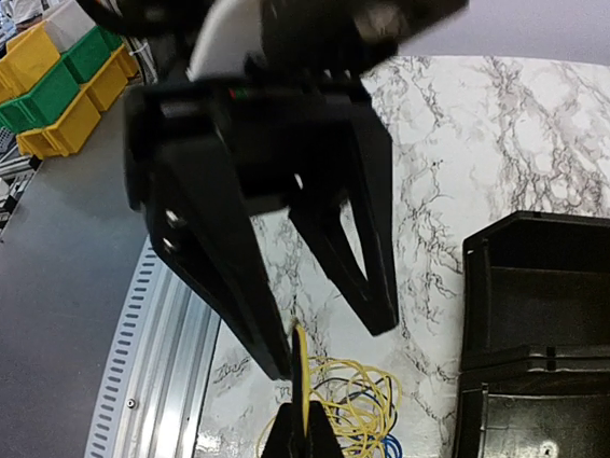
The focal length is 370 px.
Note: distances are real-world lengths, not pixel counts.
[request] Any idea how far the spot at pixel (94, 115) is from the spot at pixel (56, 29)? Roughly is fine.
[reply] 19 centimeters.
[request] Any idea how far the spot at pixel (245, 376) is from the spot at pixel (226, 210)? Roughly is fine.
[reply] 25 centimeters.
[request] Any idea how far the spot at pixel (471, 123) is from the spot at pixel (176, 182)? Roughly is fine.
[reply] 44 centimeters.
